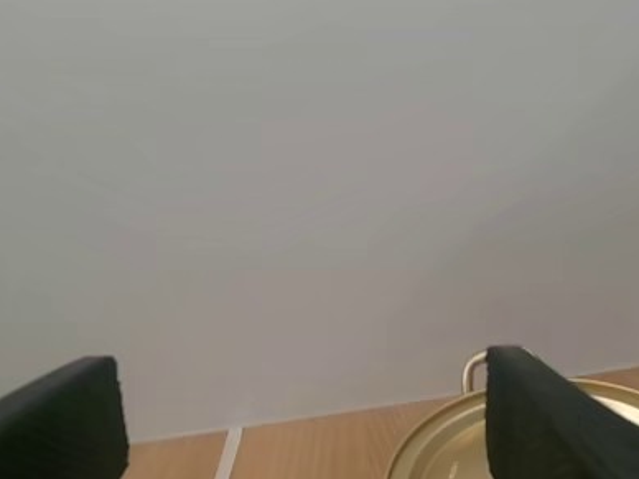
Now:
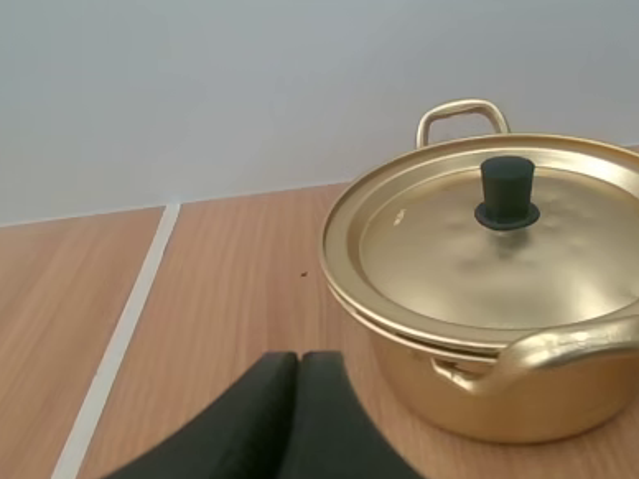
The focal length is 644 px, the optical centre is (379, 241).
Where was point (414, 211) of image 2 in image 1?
[465, 463]
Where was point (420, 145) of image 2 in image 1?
[467, 391]
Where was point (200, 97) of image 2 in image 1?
[263, 335]
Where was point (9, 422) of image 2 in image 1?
out of view
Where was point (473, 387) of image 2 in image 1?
out of view
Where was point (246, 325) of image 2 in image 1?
out of view
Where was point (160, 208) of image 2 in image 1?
[223, 432]
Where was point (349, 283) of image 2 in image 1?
out of view
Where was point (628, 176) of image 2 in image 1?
out of view
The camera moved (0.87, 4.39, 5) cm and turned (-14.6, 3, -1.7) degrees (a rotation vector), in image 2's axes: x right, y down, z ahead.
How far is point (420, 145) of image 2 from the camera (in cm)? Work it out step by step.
Match in image 1: (467, 391)
Lens distortion: small
With the camera's turn undone = (467, 391) rotated by (14.6, -3, 1.7) degrees = (429, 226)
Disparity in y = 226 - 145 = 81 px
Pixels from centre = 226 - 241 = -15 px
Depth = (focal length * move down - pixels from centre * move ahead) / disparity = (644 * 4.39 - (-15) * 5) / 81 = (2827.16 - (-75)) / 81 = 2902.16 / 81 = 35.8 cm
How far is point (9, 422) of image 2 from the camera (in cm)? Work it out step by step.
Match in image 1: out of view, so can't triangulate
Depth by eye ~ 31.9 cm
